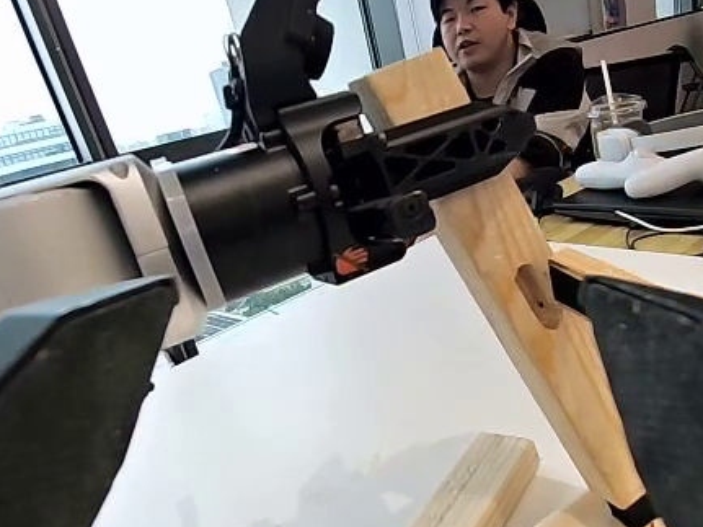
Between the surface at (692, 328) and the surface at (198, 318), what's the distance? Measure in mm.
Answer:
~124 mm
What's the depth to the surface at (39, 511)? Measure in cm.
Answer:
Close to 6.3 cm.
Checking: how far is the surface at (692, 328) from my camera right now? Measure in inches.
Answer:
It's about 2.6 in away.
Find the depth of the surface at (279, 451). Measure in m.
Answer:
0.380 m, roughly.
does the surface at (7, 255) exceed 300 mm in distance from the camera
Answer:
nope
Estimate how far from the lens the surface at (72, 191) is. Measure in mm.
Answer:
Close to 135 mm.
